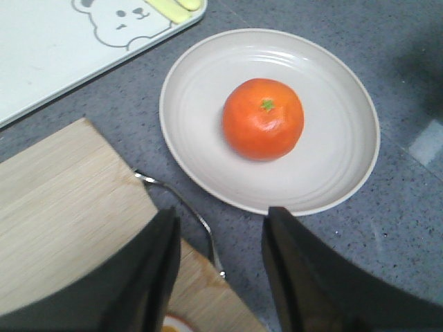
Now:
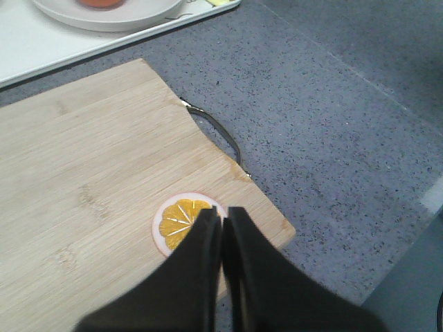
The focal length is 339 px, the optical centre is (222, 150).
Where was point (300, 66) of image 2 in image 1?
hidden
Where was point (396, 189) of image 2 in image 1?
[394, 262]
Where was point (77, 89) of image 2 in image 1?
[3, 176]
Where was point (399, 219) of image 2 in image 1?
hidden
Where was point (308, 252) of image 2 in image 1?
out of view
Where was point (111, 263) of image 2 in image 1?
out of view
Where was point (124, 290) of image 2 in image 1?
out of view
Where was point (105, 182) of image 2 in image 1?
hidden
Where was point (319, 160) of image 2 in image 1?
hidden
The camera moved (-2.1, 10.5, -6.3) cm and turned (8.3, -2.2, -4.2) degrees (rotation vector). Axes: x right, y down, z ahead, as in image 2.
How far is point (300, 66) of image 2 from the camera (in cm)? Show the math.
Match in image 1: hidden, so can't triangulate
Depth by eye ~ 41.1 cm
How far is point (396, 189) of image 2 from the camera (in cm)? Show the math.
Match in image 1: (394, 262)
Lens distortion: small
Without the rotation = (394, 262) rotated by (-8.3, 2.2, 4.2) degrees = (411, 337)
Shift in y = 337 - 189 = 148 px
Pixels from centre = 337 - 150 = 187 px
Depth = (focal length * move down - pixels from centre * move ahead) / shift = (339 * 10.5 - 187 * (-6.3)) / 148 = (3559.5 - (-1178.1)) / 148 = 4737.6 / 148 = 32.0 cm
